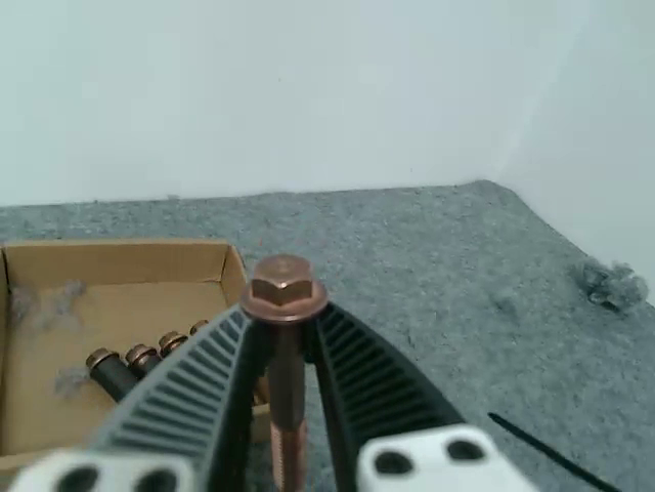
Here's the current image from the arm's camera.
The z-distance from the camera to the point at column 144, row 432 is 3.2 inches.
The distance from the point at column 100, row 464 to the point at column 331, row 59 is 19.6 inches.
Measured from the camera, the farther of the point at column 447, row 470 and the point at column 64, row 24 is the point at column 64, row 24.
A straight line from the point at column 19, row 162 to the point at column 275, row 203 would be 10.5 inches long.
